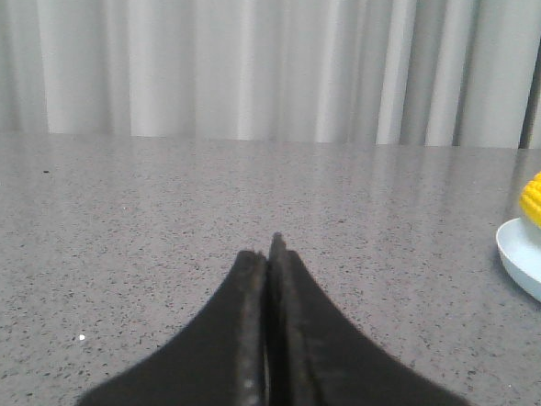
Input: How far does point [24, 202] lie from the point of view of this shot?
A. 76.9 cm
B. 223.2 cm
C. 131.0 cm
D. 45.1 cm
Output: D
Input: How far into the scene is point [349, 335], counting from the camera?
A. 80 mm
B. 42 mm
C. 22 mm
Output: A
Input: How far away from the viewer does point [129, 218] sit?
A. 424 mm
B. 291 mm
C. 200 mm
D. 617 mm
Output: A
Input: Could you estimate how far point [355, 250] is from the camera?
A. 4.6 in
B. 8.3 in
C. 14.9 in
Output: C
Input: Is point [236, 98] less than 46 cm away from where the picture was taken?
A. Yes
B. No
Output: B
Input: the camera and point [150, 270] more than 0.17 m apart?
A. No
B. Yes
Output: B
